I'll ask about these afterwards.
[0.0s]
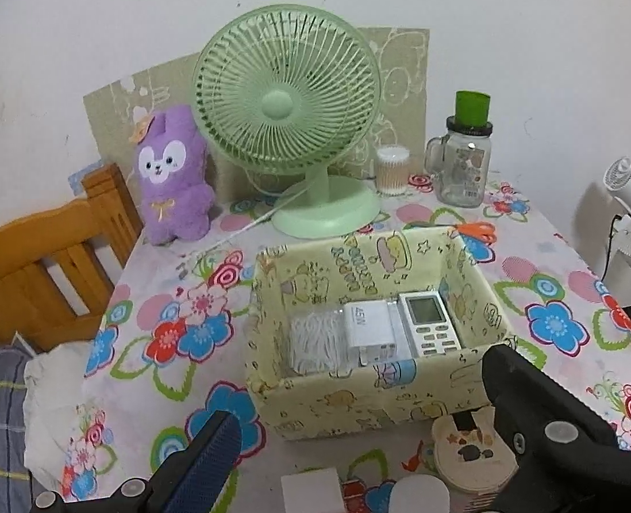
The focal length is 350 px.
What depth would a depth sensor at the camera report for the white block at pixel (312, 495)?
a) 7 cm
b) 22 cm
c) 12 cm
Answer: b
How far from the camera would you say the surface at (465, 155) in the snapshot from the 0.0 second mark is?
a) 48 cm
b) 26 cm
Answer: a
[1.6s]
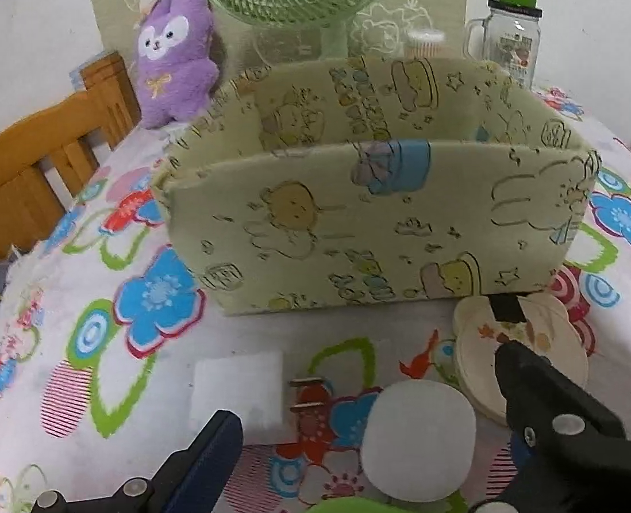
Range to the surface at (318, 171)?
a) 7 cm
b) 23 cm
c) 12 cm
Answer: c
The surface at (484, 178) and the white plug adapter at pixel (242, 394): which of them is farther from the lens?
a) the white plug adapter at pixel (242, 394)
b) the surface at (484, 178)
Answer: a
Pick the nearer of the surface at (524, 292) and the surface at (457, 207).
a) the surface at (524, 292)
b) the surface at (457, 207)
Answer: b
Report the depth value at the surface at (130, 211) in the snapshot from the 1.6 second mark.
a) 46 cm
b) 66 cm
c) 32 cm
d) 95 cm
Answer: c
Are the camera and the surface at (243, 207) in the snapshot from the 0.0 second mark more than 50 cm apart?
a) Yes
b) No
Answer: a
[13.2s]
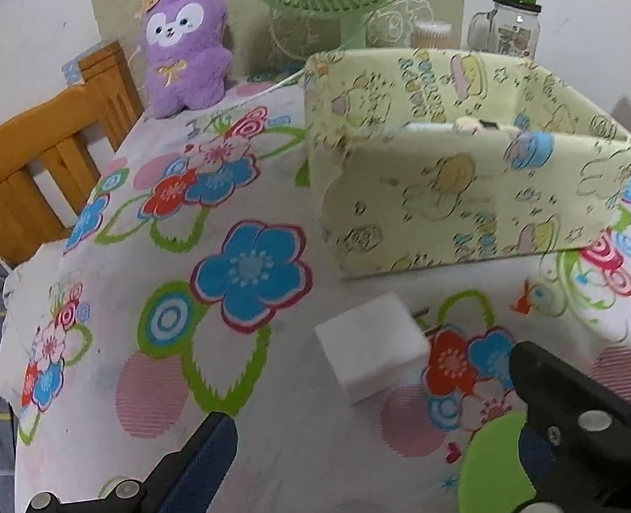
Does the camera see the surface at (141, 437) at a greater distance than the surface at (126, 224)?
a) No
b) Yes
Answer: a
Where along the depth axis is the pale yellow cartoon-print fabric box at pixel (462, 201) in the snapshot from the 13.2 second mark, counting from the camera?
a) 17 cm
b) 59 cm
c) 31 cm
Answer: a
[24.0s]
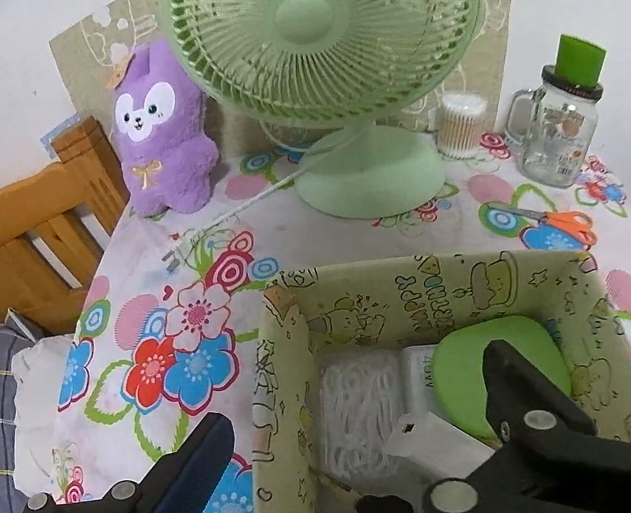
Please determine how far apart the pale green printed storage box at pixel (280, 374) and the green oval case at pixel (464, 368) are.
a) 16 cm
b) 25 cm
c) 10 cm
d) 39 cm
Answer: c
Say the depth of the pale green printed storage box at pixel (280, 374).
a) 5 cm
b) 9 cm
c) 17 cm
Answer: c
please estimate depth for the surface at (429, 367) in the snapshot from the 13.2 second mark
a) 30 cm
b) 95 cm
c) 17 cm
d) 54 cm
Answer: c
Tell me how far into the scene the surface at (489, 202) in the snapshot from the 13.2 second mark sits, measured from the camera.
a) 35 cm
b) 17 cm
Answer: b
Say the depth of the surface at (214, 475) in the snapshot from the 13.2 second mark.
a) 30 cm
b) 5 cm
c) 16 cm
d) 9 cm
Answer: d
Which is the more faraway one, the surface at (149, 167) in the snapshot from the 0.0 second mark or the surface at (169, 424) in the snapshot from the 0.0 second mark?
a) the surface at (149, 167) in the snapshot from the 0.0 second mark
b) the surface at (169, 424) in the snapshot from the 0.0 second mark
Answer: a
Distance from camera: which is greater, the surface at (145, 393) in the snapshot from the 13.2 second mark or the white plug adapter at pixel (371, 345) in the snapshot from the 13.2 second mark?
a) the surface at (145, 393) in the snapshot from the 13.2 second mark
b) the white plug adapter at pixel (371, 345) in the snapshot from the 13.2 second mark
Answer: a
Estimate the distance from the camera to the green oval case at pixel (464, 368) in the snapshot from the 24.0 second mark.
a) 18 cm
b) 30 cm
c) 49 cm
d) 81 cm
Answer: a
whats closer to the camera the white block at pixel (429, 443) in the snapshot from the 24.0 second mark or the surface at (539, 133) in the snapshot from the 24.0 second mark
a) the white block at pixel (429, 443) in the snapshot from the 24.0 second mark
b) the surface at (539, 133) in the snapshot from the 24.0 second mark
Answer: a
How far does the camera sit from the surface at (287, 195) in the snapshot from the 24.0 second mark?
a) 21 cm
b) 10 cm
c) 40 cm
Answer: c
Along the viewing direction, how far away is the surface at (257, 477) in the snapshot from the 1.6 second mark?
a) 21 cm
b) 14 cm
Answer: b
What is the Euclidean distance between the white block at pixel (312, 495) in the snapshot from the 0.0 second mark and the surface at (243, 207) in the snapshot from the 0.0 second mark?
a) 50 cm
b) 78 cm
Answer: a
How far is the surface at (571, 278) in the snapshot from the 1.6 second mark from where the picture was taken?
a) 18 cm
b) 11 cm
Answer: a
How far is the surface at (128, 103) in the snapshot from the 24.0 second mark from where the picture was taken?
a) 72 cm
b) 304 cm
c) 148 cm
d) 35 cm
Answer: d
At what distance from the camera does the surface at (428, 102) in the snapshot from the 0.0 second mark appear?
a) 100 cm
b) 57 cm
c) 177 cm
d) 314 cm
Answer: b
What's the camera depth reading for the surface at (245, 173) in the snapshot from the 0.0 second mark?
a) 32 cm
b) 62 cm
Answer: b
